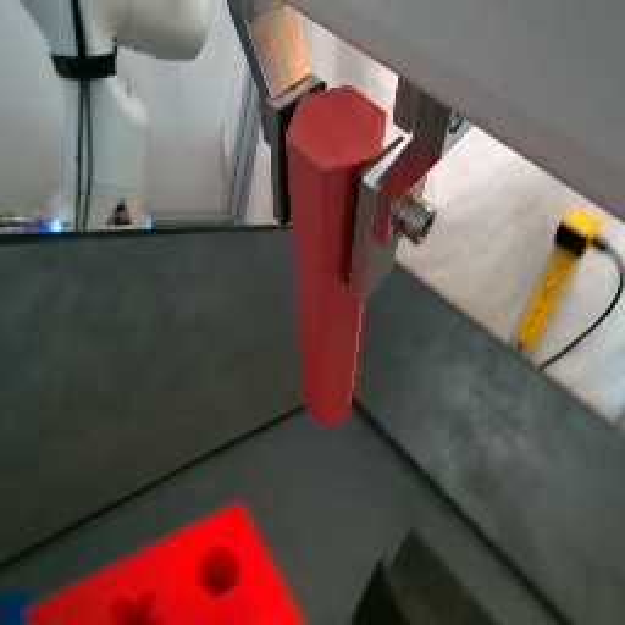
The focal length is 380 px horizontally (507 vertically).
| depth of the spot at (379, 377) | 634 millimeters |
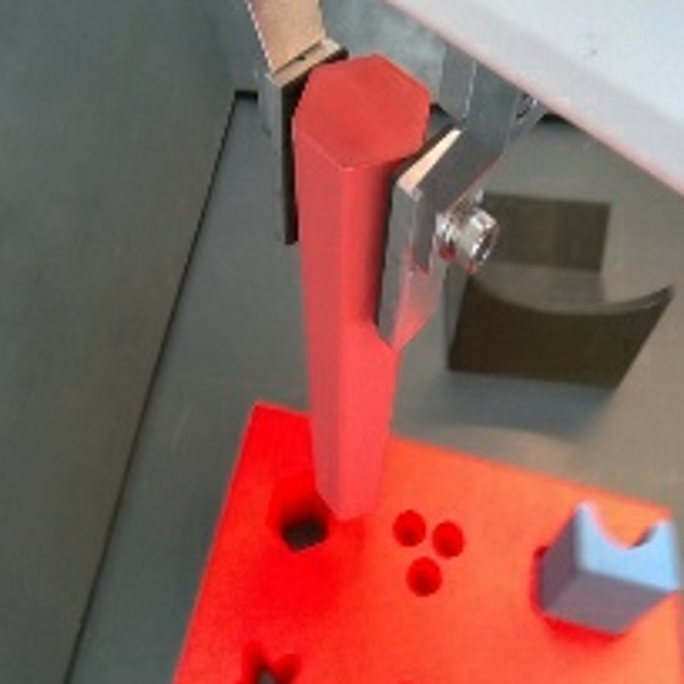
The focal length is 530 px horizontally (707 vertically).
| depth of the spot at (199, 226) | 443 millimeters |
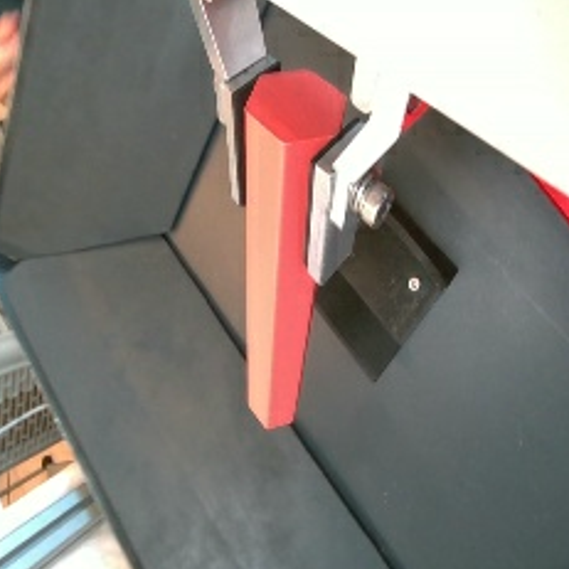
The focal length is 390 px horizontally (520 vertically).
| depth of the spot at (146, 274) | 509 millimeters |
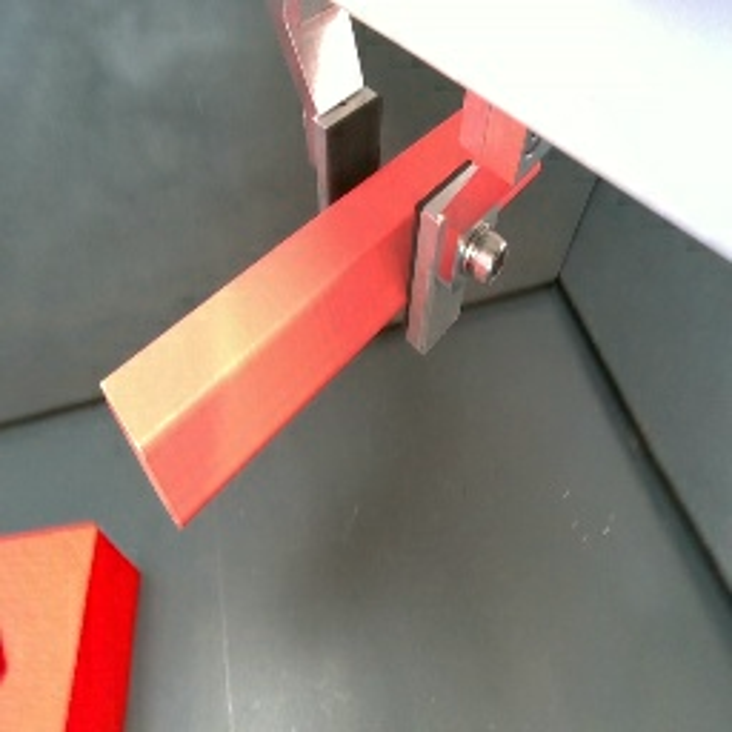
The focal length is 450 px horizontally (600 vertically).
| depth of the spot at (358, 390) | 286 millimeters |
